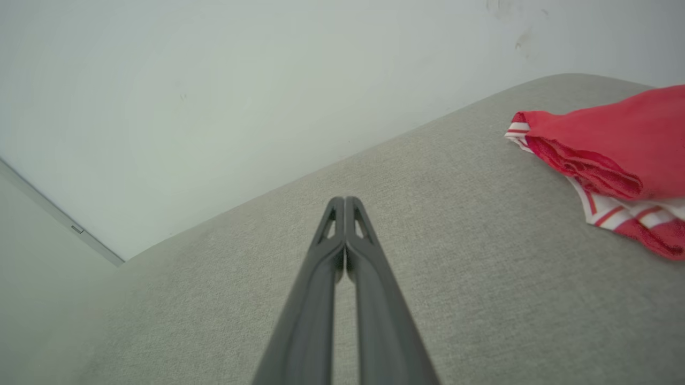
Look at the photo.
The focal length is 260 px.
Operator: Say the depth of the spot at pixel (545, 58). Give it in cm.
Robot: 55.6cm
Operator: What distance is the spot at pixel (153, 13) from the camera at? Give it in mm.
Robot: 545mm
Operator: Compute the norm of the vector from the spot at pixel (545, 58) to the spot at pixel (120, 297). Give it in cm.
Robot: 98.0cm
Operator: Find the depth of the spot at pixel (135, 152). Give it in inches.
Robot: 28.5in
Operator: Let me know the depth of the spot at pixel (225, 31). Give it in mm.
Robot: 560mm
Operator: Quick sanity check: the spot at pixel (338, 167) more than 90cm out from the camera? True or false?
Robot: False
